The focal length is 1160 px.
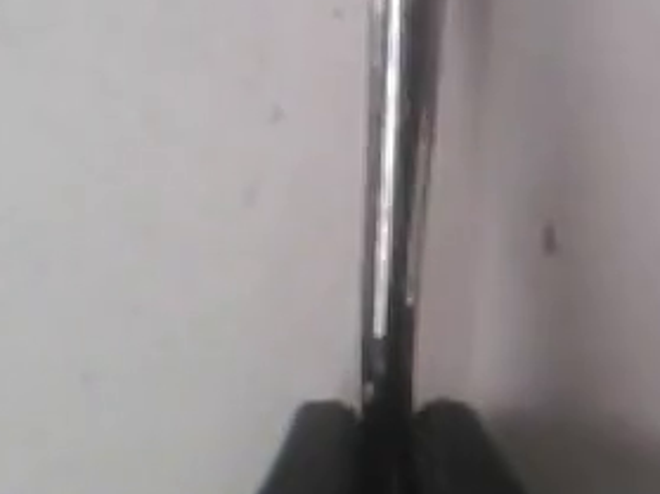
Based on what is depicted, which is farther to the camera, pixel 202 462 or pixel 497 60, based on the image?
pixel 202 462

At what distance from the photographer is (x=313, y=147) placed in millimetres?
124

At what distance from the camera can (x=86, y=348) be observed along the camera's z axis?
0.437 feet

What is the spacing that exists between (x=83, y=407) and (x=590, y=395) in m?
0.057

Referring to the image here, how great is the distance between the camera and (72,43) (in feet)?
0.416

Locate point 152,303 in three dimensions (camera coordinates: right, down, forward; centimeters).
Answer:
(-2.0, 0.6, 13.1)

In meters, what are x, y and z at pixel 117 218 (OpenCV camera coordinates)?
(-0.023, -0.003, 0.130)

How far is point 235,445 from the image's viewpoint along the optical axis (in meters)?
0.131

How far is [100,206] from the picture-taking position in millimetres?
130

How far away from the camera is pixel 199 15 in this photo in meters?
0.124

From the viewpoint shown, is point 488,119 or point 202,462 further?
point 202,462

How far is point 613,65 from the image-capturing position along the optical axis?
0.116 m

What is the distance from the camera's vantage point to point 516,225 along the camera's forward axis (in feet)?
0.369

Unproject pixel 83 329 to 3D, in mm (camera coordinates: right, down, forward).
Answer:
(-28, 9, 133)

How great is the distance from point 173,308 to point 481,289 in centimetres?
3.6

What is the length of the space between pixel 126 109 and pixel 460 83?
0.038m

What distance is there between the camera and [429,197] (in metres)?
0.112

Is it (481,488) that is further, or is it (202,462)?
(202,462)

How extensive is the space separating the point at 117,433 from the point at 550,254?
5.4cm
